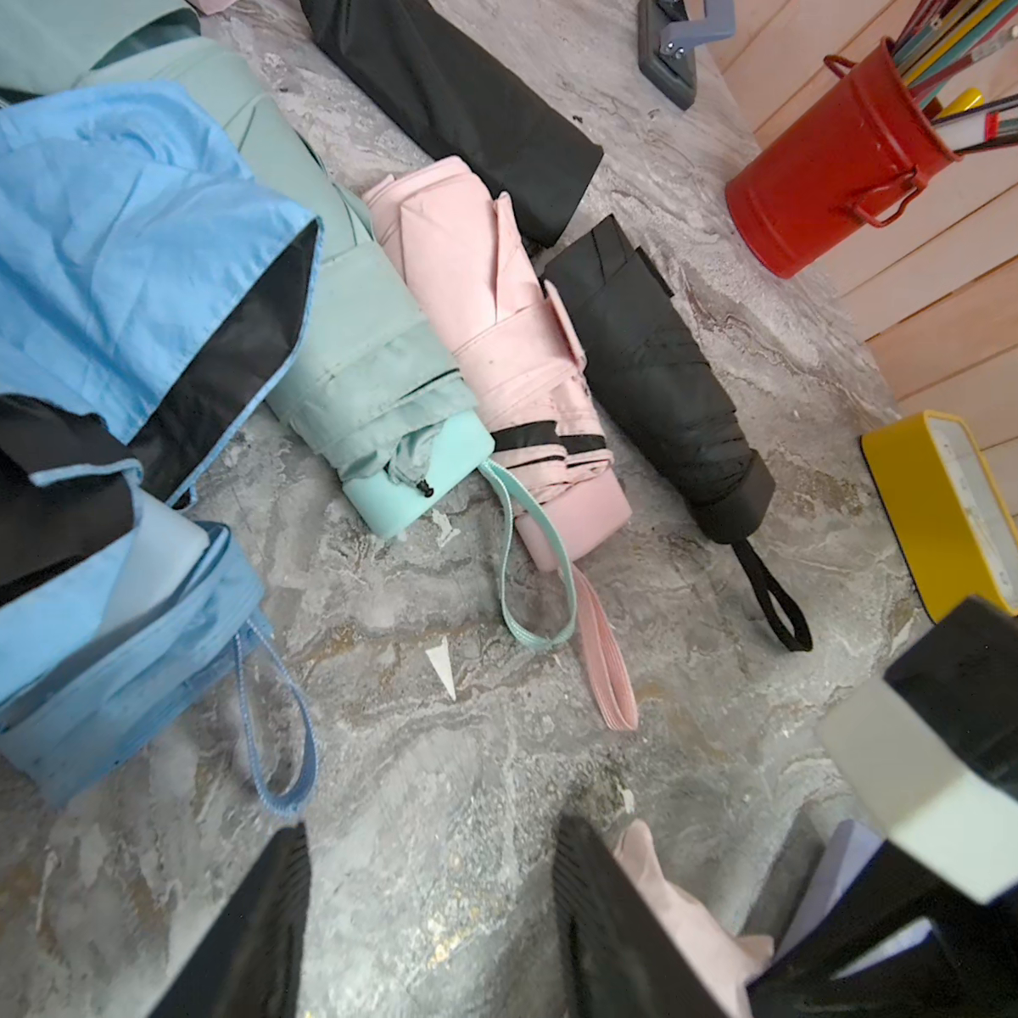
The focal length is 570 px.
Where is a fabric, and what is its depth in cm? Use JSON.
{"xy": [461, 103], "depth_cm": 27.3}
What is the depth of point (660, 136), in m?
0.432
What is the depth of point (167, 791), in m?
0.149
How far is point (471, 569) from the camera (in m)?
0.218
